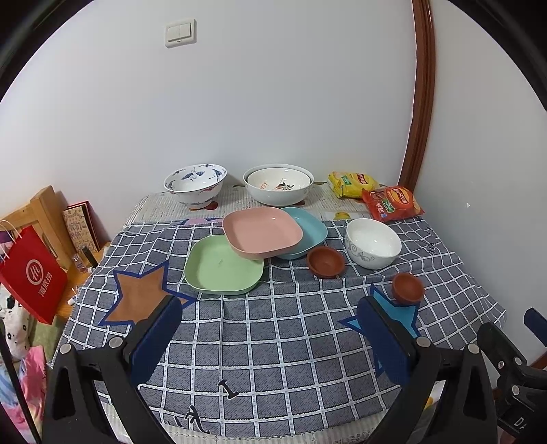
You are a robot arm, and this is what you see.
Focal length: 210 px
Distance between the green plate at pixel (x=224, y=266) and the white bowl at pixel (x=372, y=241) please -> 31.9 cm
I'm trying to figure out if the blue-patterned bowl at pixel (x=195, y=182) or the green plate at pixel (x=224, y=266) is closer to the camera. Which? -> the green plate
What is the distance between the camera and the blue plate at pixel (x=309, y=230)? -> 47.6 cm
